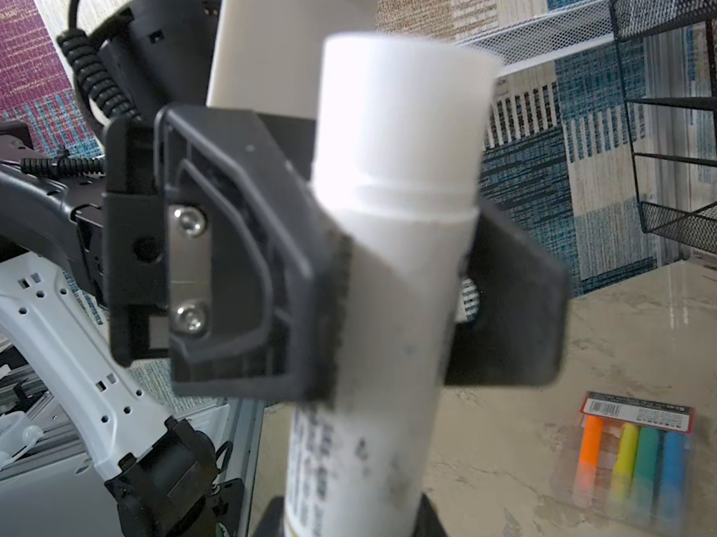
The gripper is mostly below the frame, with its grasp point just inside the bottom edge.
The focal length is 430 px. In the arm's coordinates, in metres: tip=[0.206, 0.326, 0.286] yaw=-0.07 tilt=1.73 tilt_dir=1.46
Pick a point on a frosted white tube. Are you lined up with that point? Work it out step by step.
Frosted white tube: pixel (407, 91)
Where the gripper would land, going straight down: (342, 523)
Error right in the image ≈ 0.028 m
Error up in the image ≈ -0.020 m (as if seen from straight overhead; perspective puts the point's pixel above the landing spot)
Image right, in the arm's axes = (cos(yaw), sin(yaw)) = (cos(-0.07), sin(-0.07)) = (0.998, -0.070)
Image up, in the arm's axes = (-sin(yaw), cos(yaw)) = (0.070, 0.998)
Move = error right · image right + error up · image up = 0.028 · (0.998, -0.070) + (-0.020) · (0.070, 0.998) = (0.027, -0.022) m
Goal = tip + move = (0.206, 0.326) + (0.027, -0.022) = (0.233, 0.304) m
Distance to move = √(0.027² + (-0.022)²) = 0.035 m
Lined up (within 0.02 m)? 0.035 ≥ 0.02, so no
